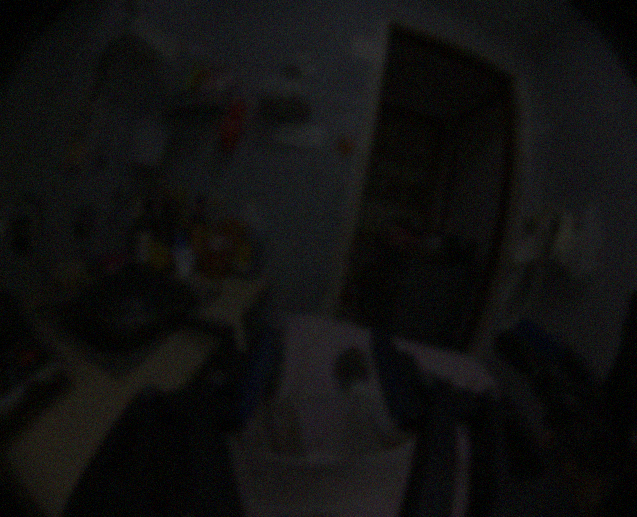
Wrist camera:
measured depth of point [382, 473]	14.3cm
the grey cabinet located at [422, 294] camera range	123.2cm
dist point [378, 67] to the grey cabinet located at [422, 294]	111.1cm
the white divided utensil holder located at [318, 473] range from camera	12.3cm
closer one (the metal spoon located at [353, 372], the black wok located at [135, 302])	The metal spoon
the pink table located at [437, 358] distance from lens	48.1cm
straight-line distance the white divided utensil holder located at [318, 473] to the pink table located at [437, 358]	45.2cm
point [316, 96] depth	70.7cm
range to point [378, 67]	67.4cm
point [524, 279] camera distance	79.0cm
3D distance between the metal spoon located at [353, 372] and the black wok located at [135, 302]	43.8cm
